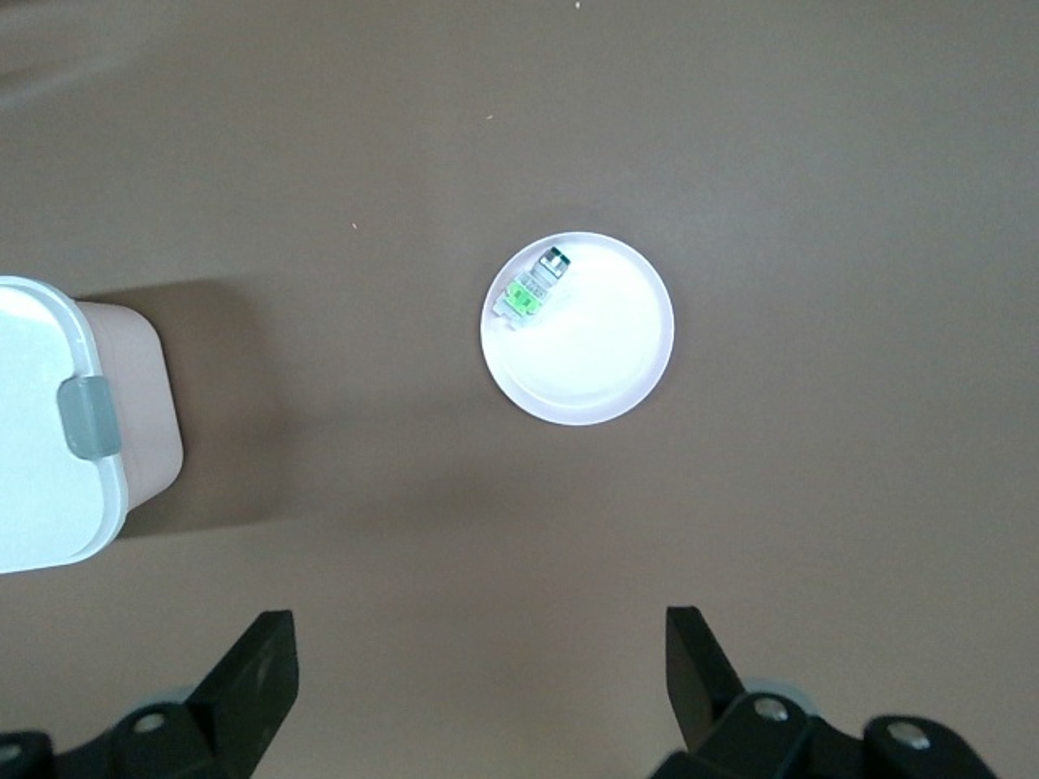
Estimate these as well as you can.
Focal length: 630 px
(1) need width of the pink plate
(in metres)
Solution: 0.186 meters
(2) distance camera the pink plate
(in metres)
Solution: 0.614 meters
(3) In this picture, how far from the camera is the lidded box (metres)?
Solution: 0.495 meters
